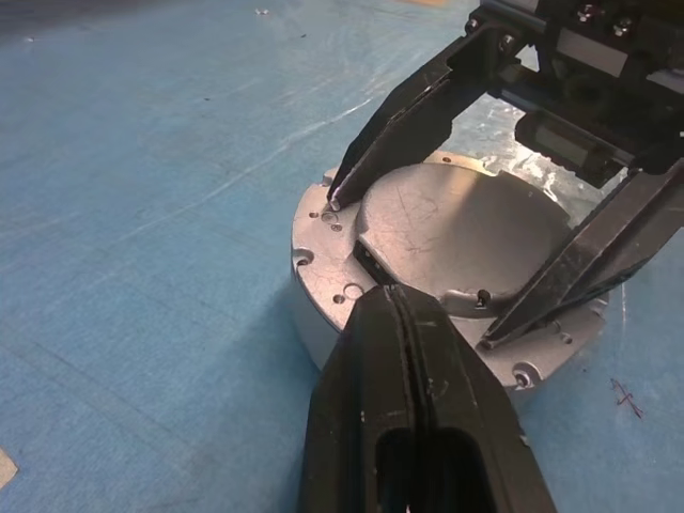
1. what is the distance from camera to pixel (311,168) minus the distance to pixel (63,286)
Depth difference is 7.2 centimeters.
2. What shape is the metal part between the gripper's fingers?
Round, like a thick disc
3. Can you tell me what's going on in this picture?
A dark gripper with three visible fingers is positioned over a metal part with holes in its rim, resting on a scuffed surface.
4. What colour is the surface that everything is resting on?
The surface is blue.
